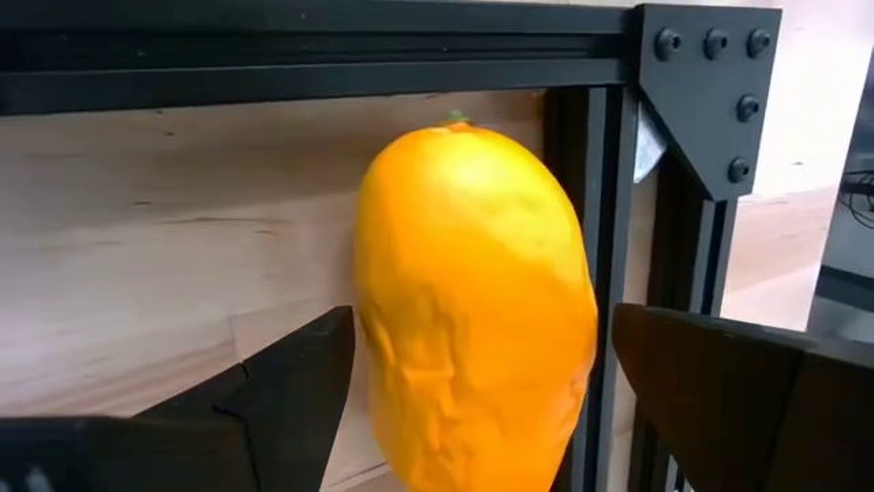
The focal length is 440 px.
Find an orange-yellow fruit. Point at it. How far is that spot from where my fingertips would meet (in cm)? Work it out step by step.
Where the fingertips would meet: at (488, 320), depth: about 10.9 cm
Orange-yellow fruit: at (470, 301), depth: about 9.4 cm
Forward = object depth - fingertip depth = 9.4 - 10.9 = -1.5 cm
Right of the fingertips: about -0.5 cm
Down from the fingertips: about -0.7 cm
Straight-line distance = sqrt(forward^2 + right^2 + down^2) = sqrt((-1.5)^2 + (-0.5)^2 + (-0.7)^2) = 1.7 cm
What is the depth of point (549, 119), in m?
0.138
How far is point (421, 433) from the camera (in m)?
0.098
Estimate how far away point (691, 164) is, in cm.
14.2
